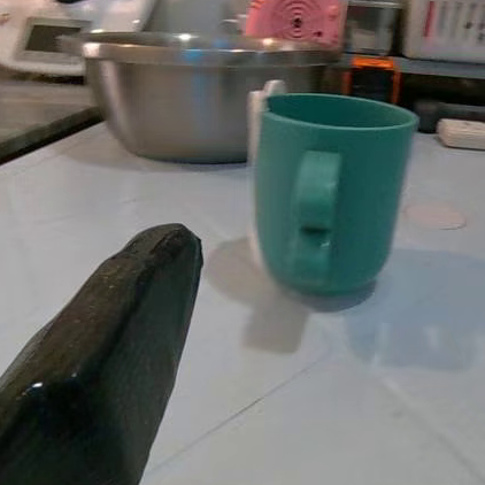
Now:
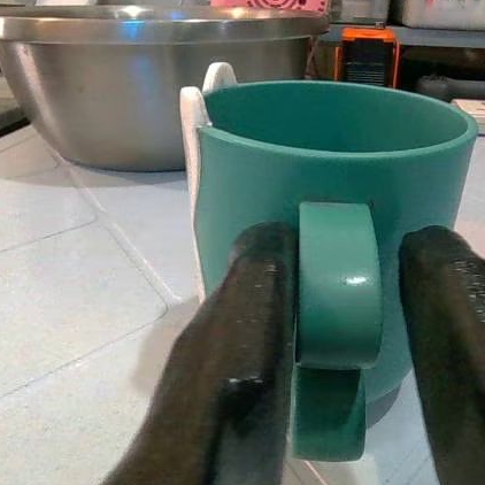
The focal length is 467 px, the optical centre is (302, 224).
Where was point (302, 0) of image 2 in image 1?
[320, 33]
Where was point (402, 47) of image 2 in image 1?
[403, 75]
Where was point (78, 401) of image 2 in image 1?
hidden
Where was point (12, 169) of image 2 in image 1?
[89, 157]
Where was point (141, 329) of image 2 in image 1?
[208, 252]
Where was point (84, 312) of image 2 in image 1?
hidden
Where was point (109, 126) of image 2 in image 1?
[168, 127]
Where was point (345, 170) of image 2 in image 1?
[343, 139]
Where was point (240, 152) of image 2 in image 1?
[287, 129]
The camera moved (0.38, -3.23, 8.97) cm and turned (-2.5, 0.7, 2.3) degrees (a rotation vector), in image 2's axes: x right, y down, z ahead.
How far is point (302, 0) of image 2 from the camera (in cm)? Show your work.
Same point in image 1: (320, 33)
Lens distortion: small
With the camera's turn undone = (320, 33) rotated by (2.5, -0.7, -2.3) degrees = (306, 8)
Disparity in y = 8 − 0 = 8 px, too small to triangulate
Depth by eye ≈ 52.0 cm
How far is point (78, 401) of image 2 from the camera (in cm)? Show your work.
Same point in image 1: hidden, so can't triangulate
Depth by eye ≈ 13.9 cm
